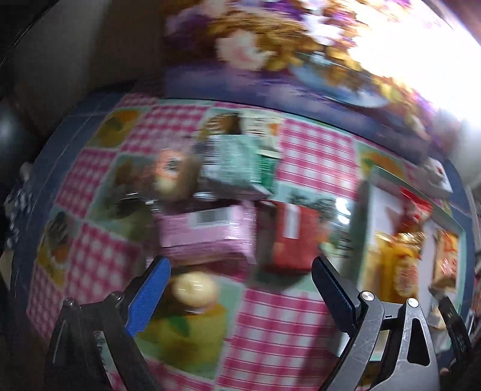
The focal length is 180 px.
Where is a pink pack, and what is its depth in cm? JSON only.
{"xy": [222, 234], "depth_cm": 16.2}
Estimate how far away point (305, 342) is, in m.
0.146
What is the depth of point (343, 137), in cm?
25.7
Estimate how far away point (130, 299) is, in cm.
6.5
